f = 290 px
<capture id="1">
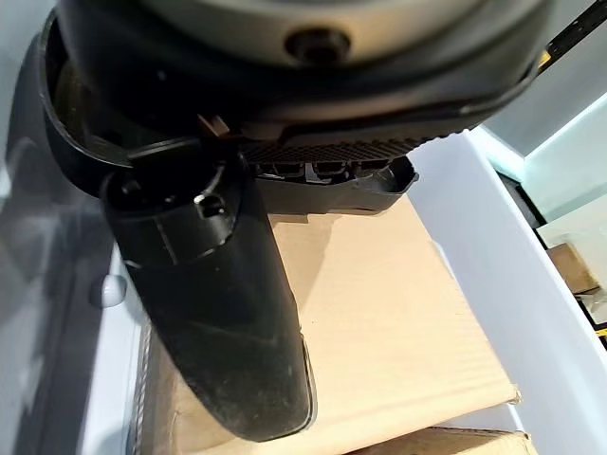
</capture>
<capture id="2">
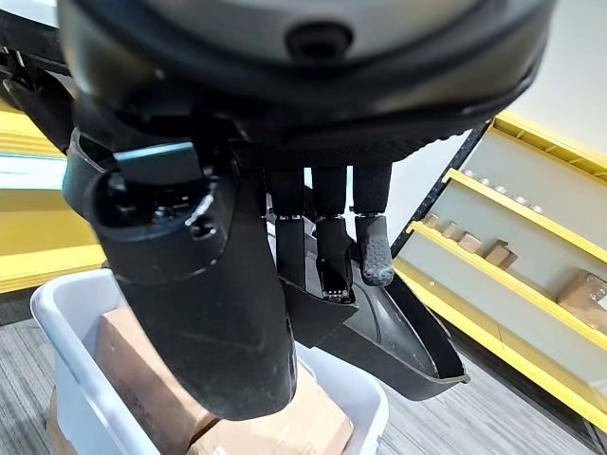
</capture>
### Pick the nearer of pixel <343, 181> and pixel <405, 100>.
Pretty sure it's pixel <405, 100>.

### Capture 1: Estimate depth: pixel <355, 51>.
It's about 1.8 inches away.

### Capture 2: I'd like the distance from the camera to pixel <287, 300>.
I'd say 4.8 inches.

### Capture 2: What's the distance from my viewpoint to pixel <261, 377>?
I'd estimate 3.5 inches.

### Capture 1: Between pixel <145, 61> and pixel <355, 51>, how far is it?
Close to 1.4 inches.

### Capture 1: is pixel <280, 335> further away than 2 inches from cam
Yes.

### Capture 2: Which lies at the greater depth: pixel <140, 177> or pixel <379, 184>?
Pixel <379, 184> is further away.

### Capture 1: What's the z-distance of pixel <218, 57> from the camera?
Maybe 1.8 inches.

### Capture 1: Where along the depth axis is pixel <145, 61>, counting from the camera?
About 1.9 inches.

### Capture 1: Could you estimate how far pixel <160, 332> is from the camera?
The camera is 2.6 inches from pixel <160, 332>.

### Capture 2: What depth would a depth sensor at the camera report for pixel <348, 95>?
Roughly 2.0 inches.

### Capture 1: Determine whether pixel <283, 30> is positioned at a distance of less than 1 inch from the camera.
No.

